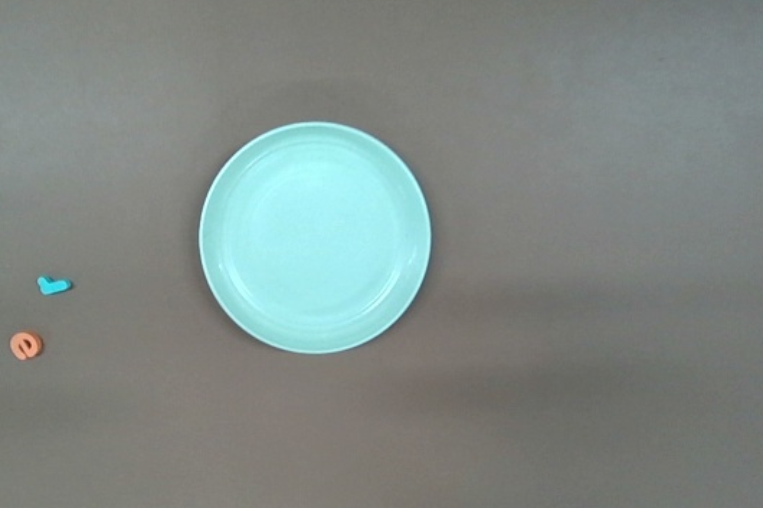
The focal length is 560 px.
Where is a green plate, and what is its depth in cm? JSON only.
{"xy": [314, 238], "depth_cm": 49.8}
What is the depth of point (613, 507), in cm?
56.5
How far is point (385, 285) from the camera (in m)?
0.506
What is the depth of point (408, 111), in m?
0.475
